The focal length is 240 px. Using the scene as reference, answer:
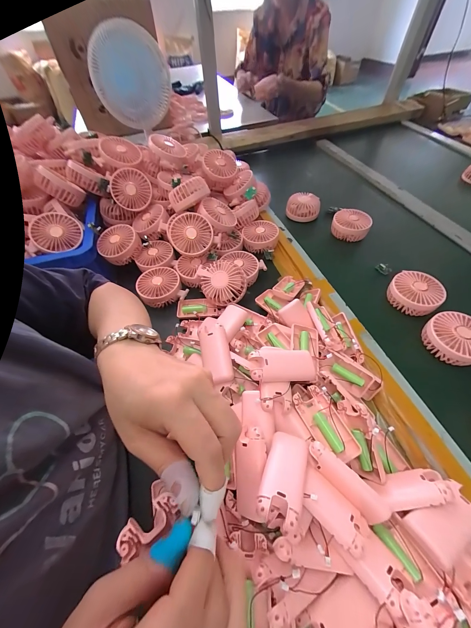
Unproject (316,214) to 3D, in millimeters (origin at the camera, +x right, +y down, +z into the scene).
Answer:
(217, -266, 633)

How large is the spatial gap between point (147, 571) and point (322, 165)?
42.00 inches

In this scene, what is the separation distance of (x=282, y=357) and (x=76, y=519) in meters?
0.289

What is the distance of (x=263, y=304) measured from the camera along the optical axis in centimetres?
46.9

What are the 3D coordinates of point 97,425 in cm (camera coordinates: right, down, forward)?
(-17.4, 14.1, 29.9)

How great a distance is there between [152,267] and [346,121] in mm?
1004

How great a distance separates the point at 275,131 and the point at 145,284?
0.831 m

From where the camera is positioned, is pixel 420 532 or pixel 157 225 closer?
pixel 420 532

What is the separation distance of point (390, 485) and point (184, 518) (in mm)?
267

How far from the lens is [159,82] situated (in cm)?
73.5

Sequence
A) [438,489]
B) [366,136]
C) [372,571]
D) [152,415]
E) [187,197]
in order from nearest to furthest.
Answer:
[152,415] < [372,571] < [438,489] < [187,197] < [366,136]

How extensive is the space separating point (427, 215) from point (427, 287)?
0.294 m

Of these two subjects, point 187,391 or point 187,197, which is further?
point 187,197

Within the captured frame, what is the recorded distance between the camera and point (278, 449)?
11.24 inches

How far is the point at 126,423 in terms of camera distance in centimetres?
16.4

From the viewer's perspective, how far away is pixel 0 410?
193mm

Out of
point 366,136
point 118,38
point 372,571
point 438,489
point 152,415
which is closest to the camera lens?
point 152,415

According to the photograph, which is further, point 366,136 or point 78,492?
point 366,136

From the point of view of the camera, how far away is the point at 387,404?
0.365 meters

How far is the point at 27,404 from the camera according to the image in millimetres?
214

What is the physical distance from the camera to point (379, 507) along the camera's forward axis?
252mm

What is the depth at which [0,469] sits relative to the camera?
7.34 inches

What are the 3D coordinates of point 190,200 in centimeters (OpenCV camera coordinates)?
(-9.4, -23.8, 49.5)
